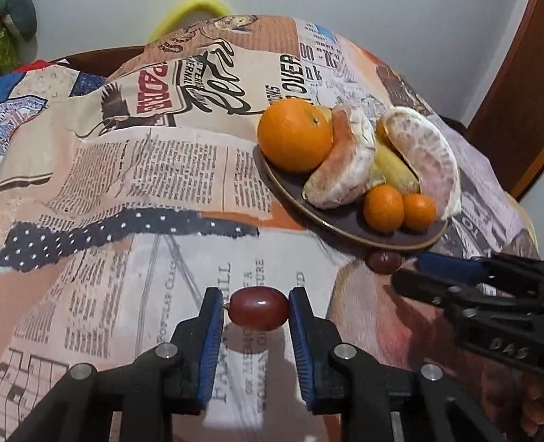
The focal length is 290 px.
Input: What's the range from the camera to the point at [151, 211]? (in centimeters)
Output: Approximately 17.5 centimeters.
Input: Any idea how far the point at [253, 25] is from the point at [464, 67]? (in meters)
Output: Approximately 1.949 meters.
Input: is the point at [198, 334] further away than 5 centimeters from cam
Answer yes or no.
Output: Yes.
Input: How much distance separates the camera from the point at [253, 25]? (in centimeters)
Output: Approximately 50.1 centimeters.
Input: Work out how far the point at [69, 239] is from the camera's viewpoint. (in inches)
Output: Approximately 6.5 inches.
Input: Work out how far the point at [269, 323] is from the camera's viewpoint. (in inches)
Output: Approximately 4.6 inches.
